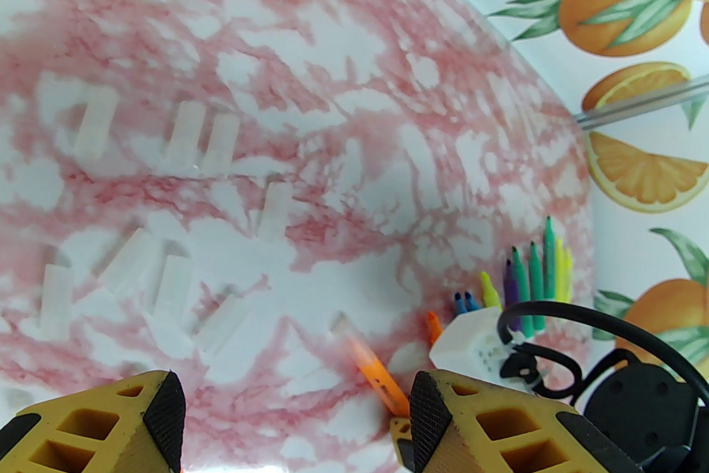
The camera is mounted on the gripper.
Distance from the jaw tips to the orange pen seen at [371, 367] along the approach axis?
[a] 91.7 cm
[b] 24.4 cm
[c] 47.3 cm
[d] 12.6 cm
d
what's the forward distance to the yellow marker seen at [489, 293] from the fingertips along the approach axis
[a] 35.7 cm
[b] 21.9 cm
b
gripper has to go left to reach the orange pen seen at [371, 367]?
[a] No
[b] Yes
a
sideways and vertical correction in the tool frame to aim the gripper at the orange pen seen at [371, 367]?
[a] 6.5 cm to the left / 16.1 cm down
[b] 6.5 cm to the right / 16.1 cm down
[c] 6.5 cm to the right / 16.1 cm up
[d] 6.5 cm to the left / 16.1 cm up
b
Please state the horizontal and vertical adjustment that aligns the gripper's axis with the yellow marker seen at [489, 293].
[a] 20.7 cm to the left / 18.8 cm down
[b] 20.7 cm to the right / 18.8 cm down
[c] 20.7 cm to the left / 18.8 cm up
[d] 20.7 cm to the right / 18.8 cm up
b
